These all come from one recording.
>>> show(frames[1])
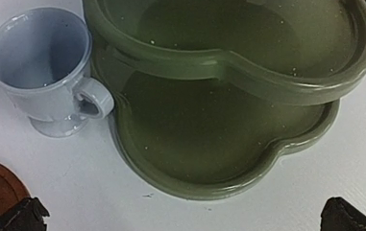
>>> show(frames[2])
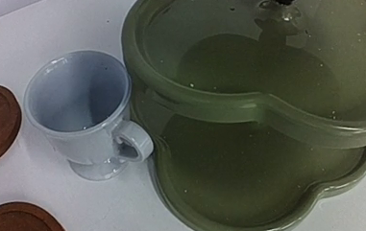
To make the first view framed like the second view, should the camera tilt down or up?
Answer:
up
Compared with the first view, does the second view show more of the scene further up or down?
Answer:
up
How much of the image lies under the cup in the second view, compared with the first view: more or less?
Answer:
less
